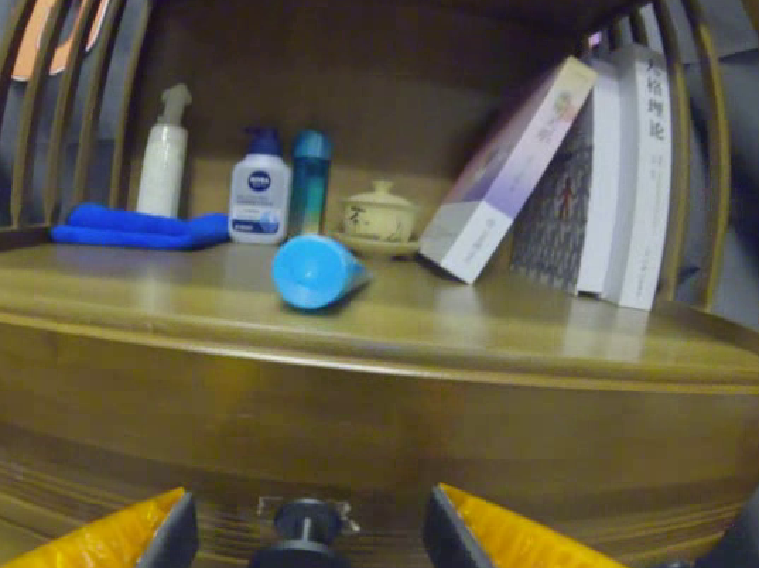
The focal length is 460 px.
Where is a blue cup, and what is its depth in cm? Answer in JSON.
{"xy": [321, 271], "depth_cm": 16.6}
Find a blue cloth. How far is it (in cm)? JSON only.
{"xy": [101, 225], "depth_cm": 33.9}
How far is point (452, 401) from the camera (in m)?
0.13
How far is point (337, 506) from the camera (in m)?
0.14
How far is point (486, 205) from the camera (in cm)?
28.9
